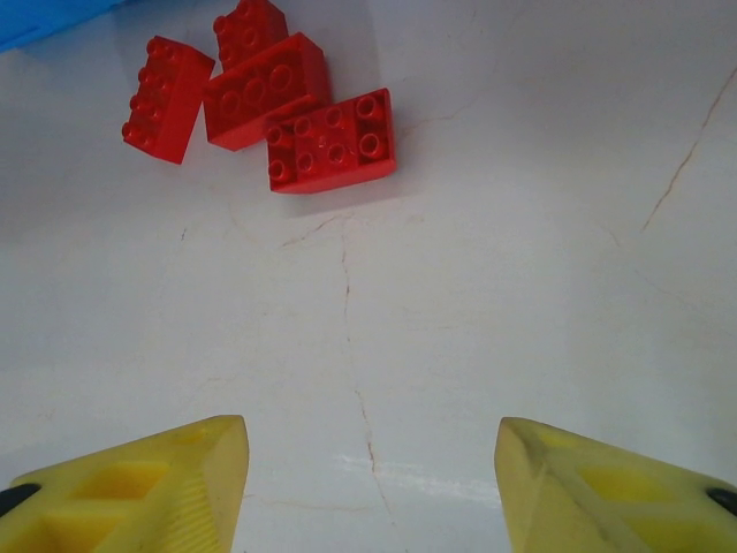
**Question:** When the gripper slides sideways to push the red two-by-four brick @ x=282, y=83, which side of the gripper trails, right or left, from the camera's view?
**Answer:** right

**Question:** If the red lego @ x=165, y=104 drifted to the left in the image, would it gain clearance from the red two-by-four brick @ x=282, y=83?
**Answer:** yes

